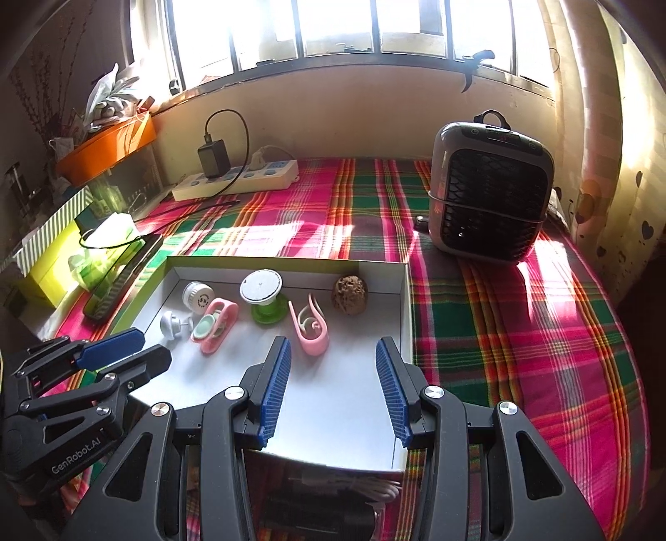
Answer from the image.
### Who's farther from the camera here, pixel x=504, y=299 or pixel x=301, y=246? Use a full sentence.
Ranking pixel x=504, y=299 and pixel x=301, y=246 by depth, the farther comes out as pixel x=301, y=246.

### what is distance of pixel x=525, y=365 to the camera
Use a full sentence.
Pixel x=525, y=365 appears at a camera distance of 5.9 in.

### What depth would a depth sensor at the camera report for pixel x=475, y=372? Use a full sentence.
Pixel x=475, y=372 is at a depth of 6.1 in.

